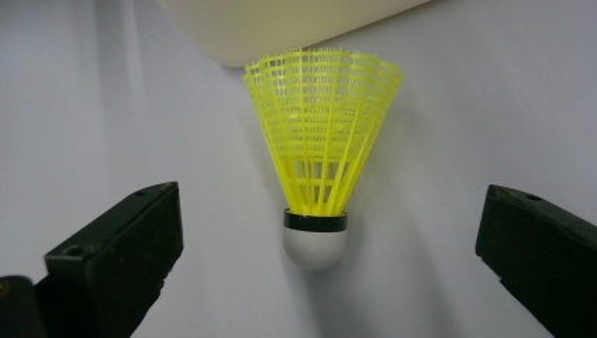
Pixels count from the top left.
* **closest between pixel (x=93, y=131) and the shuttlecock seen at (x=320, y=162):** The shuttlecock seen at (x=320, y=162)
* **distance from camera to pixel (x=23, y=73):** 0.211 m
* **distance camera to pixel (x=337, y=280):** 0.134 m
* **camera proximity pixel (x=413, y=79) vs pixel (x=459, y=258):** Pixel (x=459, y=258)
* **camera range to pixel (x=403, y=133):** 0.150 m
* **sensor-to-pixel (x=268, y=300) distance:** 0.137 m
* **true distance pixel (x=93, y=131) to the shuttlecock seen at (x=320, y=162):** 0.149 m
